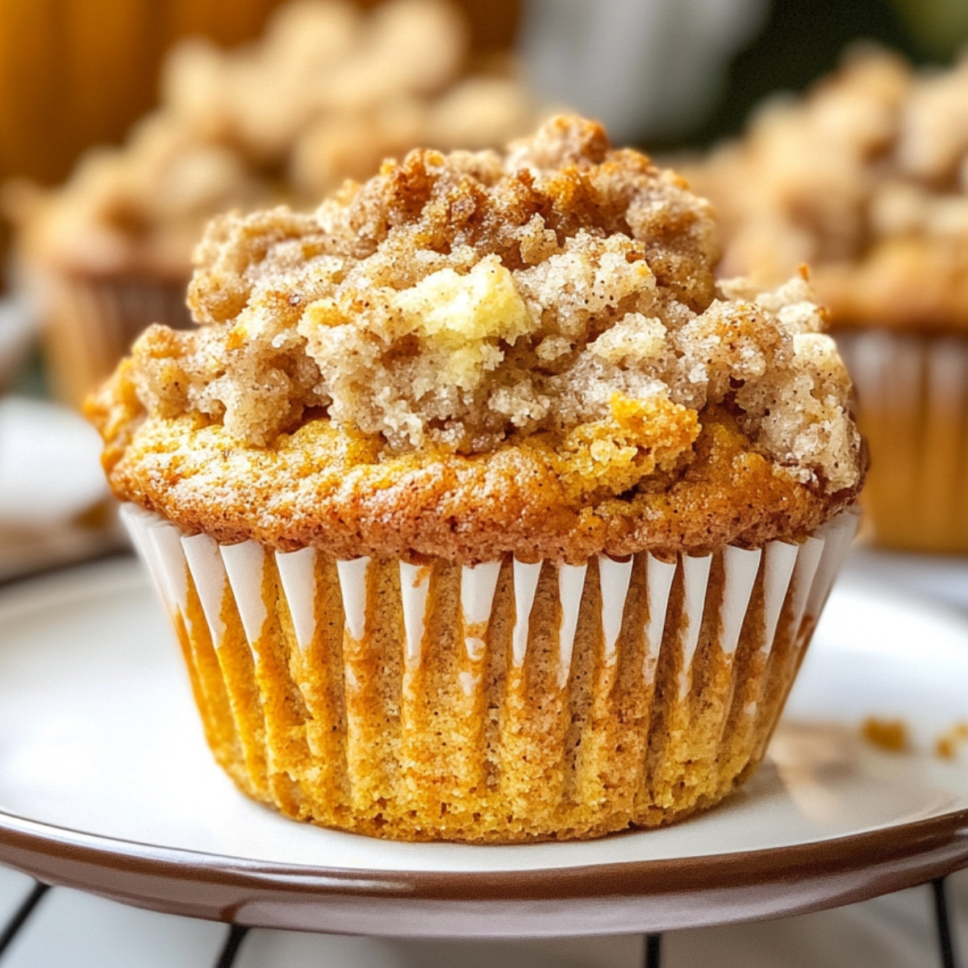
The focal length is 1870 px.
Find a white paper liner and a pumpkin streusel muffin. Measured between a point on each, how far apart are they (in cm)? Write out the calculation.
White paper liner: pixel (481, 591), depth ≈ 18.5 cm
Pumpkin streusel muffin: pixel (489, 494), depth ≈ 17.9 cm
Gap in the image plane ≈ 1.0 cm
Depth gap = 18.5 - 17.9 = 0.6 cm
Total distance = √(gap in the image plane² + depth gap²) = √(1.0² + 0.6²) = 1.2 cm
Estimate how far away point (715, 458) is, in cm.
18.5
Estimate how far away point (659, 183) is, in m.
0.205
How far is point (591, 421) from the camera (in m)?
0.184
